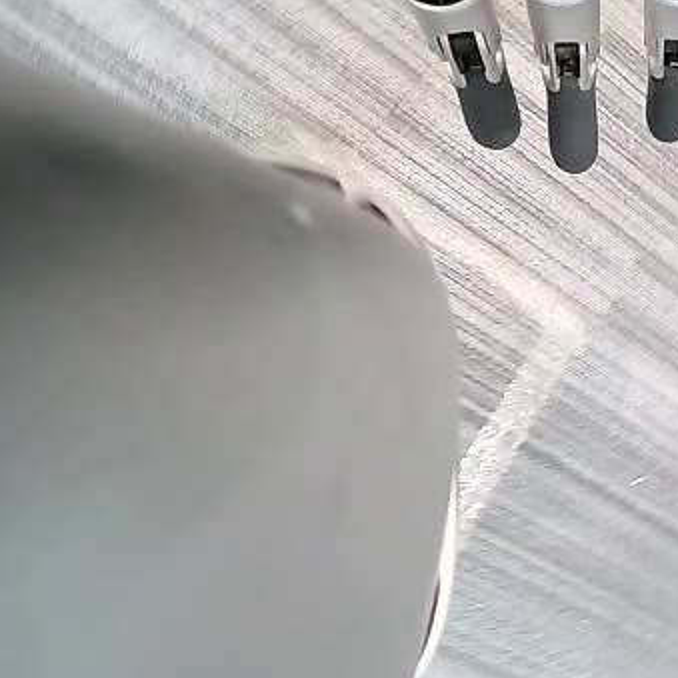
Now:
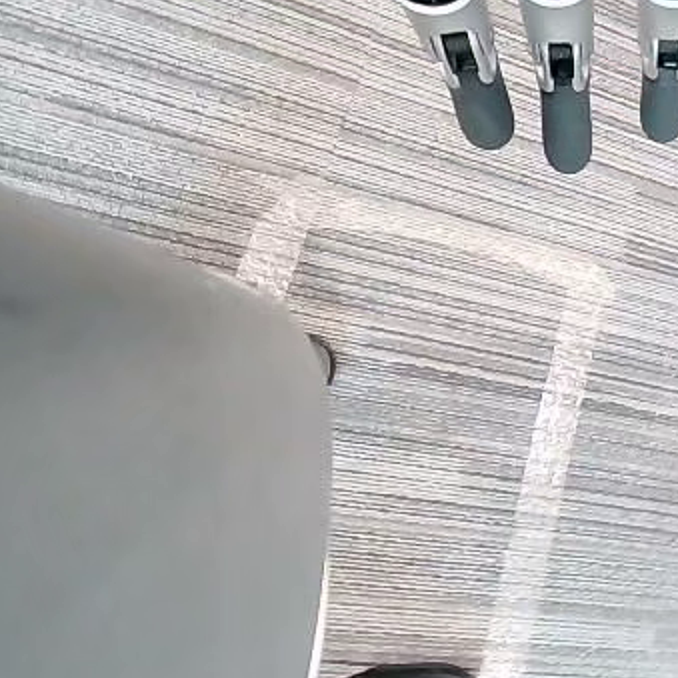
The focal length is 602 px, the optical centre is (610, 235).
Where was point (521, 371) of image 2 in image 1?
[474, 394]
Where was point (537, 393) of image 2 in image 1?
[481, 420]
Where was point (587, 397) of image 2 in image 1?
[527, 439]
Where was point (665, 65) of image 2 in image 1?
on the gripper
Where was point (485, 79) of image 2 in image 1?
on the gripper
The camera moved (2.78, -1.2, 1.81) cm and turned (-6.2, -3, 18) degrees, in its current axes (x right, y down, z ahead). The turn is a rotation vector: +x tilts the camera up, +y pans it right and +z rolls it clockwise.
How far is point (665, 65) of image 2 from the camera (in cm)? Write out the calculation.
Same point in image 1: it moves with the camera, so can't triangulate
Depth ≈ 16.1 cm
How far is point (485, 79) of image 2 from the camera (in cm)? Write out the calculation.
Same point in image 1: it moves with the camera, so can't triangulate
Depth ≈ 15.8 cm
